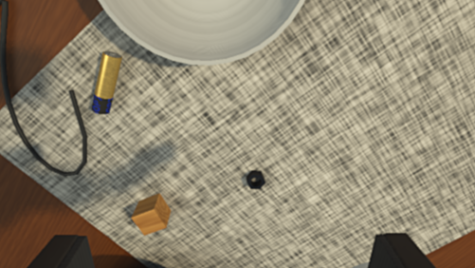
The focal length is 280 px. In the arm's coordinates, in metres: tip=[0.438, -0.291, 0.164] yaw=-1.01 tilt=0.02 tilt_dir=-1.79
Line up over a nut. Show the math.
Nut: pixel (255, 183)
Spot straight below the gripper: (230, 99)
Offset right in the image ≈ 0.025 m
Offset up in the image ≈ -0.085 m
Image right, in the arm's axes = (cos(yaw), sin(yaw)) = (cos(-1.01), sin(-1.01)) = (0.532, -0.847)
Image up, in the arm's axes = (-sin(yaw), cos(yaw)) = (0.847, 0.532)
Move = offset right * image right + offset up * image up = 0.025 * (0.532, -0.847) + (-0.085) * (0.847, 0.532) = (-0.059, -0.066) m
Target = tip + move = (0.438, -0.291) + (-0.059, -0.066) = (0.379, -0.357) m
Length of the move = sqrt((-0.059)^2 + (-0.066)^2) = 0.089 m
Lined up already (within 0.02 m)? 0.089 >= 0.02, so no
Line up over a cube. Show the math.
Cube: pixel (152, 214)
Spot straight below the gripper: (230, 99)
Offset right in the image ≈ -0.072 m
Offset up in the image ≈ -0.104 m
Image right, in the arm's axes = (cos(yaw), sin(yaw)) = (cos(-1.01), sin(-1.01)) = (0.532, -0.847)
Image up, in the arm's axes = (-sin(yaw), cos(yaw)) = (0.847, 0.532)
Move = offset right * image right + offset up * image up = -0.072 * (0.532, -0.847) + (-0.104) * (0.847, 0.532) = (-0.126, 0.006) m
Target = tip + move = (0.438, -0.291) + (-0.126, 0.006) = (0.312, -0.285) m
Length of the move = sqrt((-0.126)^2 + 0.006^2) = 0.126 m
Lined up already (within 0.02 m)? 0.126 >= 0.02, so no
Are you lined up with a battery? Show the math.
Battery: pixel (106, 83)
Spot straight below the gripper: (230, 99)
Offset right in the image ≈ -0.097 m
Offset up in the image ≈ 0.018 m
Image right, in the arm's axes = (cos(yaw), sin(yaw)) = (cos(-1.01), sin(-1.01)) = (0.532, -0.847)
Image up, in the arm's axes = (-sin(yaw), cos(yaw)) = (0.847, 0.532)
Move = offset right * image right + offset up * image up = -0.097 * (0.532, -0.847) + 0.018 * (0.847, 0.532) = (-0.036, 0.092) m
Target = tip + move = (0.438, -0.291) + (-0.036, 0.092) = (0.402, -0.199) m
Length of the move = sqrt((-0.036)^2 + 0.092^2) = 0.099 m
Lined up (within 0.02 m)? 0.099 >= 0.02, so no
